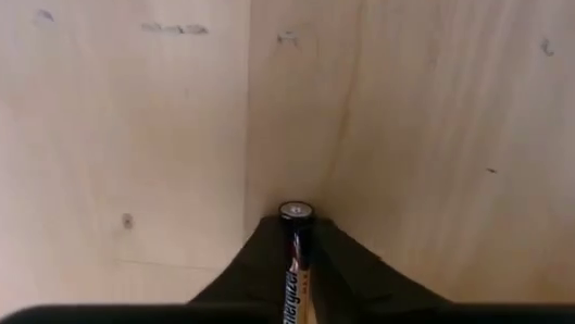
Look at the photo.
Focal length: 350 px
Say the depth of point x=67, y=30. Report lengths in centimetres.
Close to 7.6 cm.
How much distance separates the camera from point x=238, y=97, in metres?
Maybe 0.080 m.
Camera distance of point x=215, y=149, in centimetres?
Maybe 8.5 cm.
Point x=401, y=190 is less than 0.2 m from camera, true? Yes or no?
Yes.
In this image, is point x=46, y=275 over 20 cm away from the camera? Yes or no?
No.
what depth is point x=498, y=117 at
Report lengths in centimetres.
Depth: 7.9 cm.
